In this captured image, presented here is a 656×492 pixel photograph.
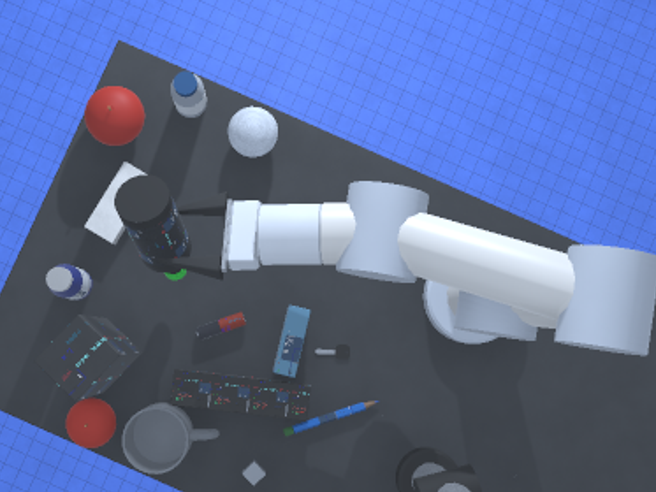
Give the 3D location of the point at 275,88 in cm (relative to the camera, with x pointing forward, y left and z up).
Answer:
(207.7, 11.6, 34.3)

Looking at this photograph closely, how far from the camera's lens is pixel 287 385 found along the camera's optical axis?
48.39 inches

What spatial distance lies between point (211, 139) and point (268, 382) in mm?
339

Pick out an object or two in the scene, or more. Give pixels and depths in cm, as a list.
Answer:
- bottle (189, 94): 120.0 cm
- box (291, 341): 120.0 cm

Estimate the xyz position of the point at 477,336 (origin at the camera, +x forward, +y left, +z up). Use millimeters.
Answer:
(1258, -196, -119)

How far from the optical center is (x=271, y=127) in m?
1.246

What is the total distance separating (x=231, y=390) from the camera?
4.014ft

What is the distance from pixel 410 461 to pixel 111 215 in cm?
50.9

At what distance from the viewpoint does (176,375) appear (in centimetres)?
122.1

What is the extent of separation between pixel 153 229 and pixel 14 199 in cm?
105.2

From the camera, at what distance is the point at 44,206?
1270mm

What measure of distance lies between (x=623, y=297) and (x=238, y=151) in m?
0.534

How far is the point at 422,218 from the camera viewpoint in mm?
1091

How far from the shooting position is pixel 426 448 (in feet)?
4.092

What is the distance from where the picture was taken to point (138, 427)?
1.246 metres
